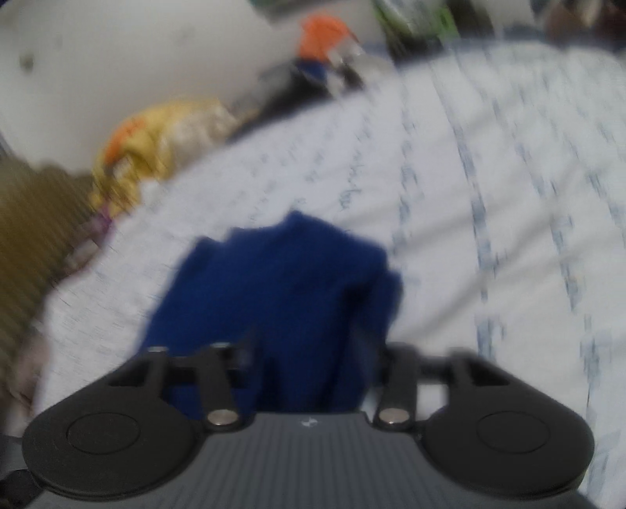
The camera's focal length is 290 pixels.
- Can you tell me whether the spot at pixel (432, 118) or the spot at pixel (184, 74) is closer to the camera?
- the spot at pixel (432, 118)
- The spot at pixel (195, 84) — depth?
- 1.791 metres
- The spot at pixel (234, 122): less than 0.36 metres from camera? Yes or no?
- no
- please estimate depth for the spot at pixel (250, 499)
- 0.036 metres
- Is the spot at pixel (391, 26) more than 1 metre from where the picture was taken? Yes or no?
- yes
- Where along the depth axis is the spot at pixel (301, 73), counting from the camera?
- 0.871 metres
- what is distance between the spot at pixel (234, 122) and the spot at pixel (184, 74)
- 1.569 metres
